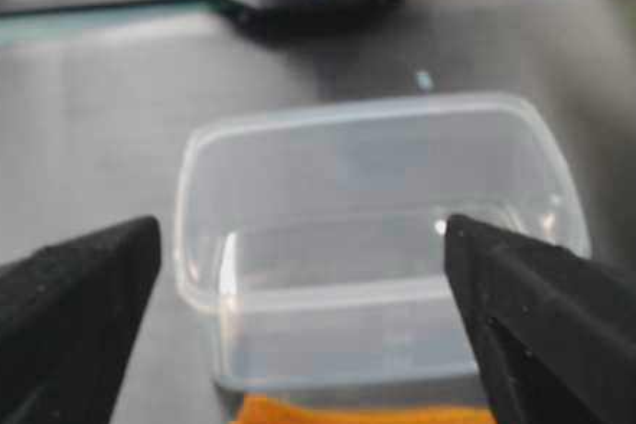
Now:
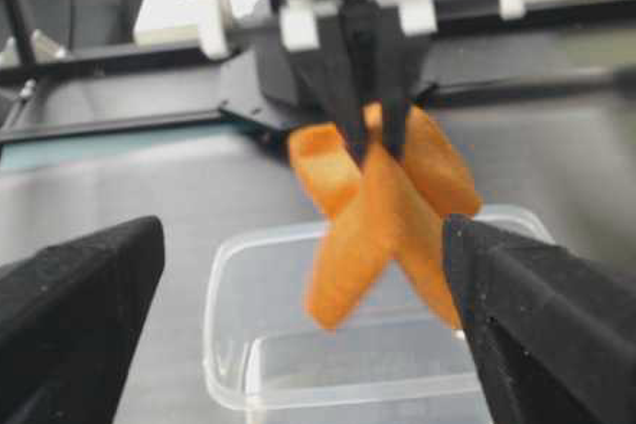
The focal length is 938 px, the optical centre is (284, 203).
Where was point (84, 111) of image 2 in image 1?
out of view
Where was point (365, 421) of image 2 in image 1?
[347, 324]
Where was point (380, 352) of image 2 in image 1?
[362, 249]
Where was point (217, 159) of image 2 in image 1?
[191, 39]
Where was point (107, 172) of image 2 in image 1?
[73, 52]
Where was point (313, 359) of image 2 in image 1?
[292, 256]
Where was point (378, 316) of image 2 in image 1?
[361, 210]
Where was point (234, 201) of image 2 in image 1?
[209, 85]
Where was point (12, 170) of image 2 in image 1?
out of view
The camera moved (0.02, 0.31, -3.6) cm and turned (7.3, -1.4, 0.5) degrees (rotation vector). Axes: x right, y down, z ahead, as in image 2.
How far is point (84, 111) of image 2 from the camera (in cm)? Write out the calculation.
Match in image 1: out of view, so can't triangulate
Estimated depth: about 83.7 cm
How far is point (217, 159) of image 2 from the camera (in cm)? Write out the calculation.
Match in image 1: (191, 39)
Lens distortion: small
Without the rotation = (191, 39) rotated by (-7.3, 1.4, -0.5) degrees = (214, 161)
Parallax in x = 214 - 217 = -3 px, too small to triangulate
Estimated depth: about 73.7 cm
